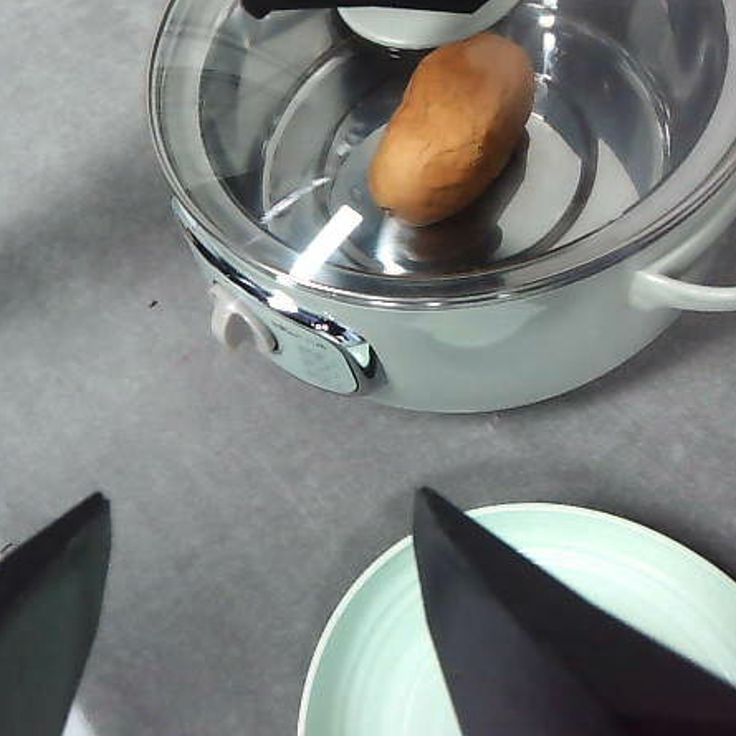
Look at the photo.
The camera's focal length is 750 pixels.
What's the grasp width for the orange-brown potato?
5.5 centimeters.
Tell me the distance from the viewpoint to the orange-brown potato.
31.6 centimeters.
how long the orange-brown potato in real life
8.9 centimeters.
